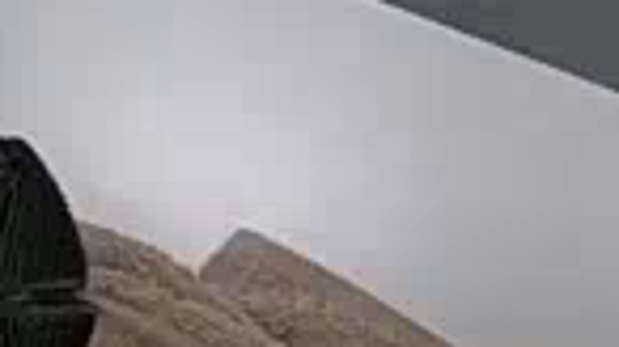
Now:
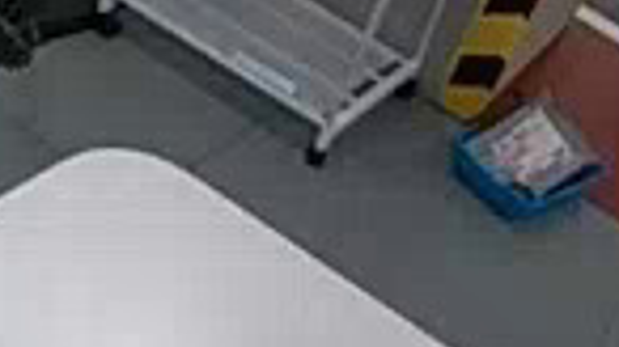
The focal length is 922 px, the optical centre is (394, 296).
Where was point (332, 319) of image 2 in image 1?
[366, 43]
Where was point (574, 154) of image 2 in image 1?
out of view
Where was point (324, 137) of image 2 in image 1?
out of view
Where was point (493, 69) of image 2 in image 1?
out of view
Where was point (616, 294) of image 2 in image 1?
out of view
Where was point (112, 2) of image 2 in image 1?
out of view
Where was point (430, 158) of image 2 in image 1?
out of view
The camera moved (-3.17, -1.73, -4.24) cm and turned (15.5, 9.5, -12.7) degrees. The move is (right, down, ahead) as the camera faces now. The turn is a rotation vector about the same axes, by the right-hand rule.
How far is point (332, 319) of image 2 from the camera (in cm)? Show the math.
Match in image 1: (366, 43)
Lens distortion: small
With the camera's turn undone = (366, 43) rotated by (-15.5, -9.5, 12.7) degrees = (243, 279)
Shift in x = 243 - 332 = -89 px
Pixels from centre = 243 - 394 = -151 px
Depth = (focal length · move right - pixels from centre · move ahead) / shift = (922 · (-3.17) - (-151) · (-4.24)) / (-89) = (-2922.74 - 640.24) / (-89) = -3562.98 / (-89) = 40.0 cm
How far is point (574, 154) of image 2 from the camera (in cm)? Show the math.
Match in image 1: out of view, so can't triangulate
Depth ≈ 192.5 cm
